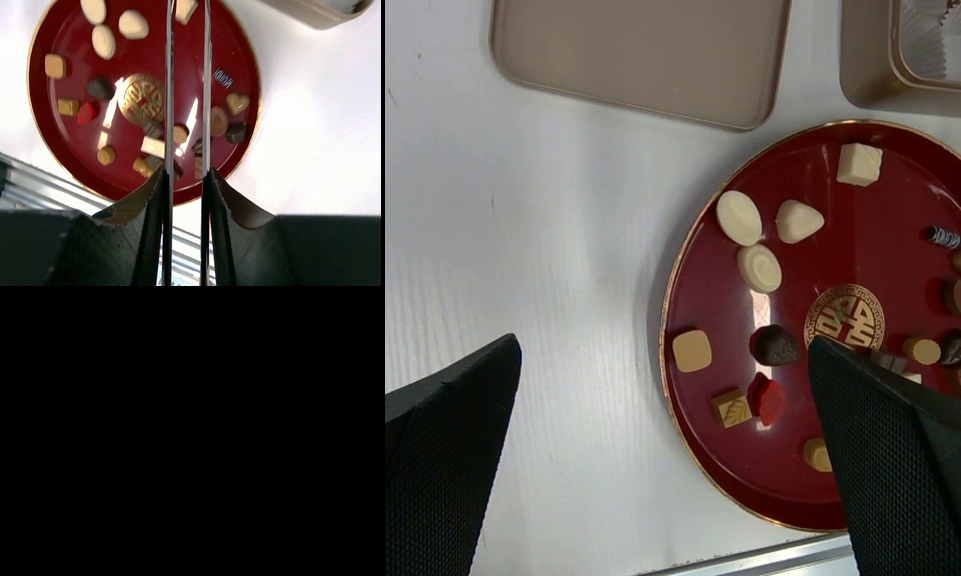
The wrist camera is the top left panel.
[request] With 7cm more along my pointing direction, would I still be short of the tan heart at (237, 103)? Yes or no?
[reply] Yes
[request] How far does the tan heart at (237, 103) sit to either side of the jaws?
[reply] 60mm to the right to line up with the tan heart at (237, 103).
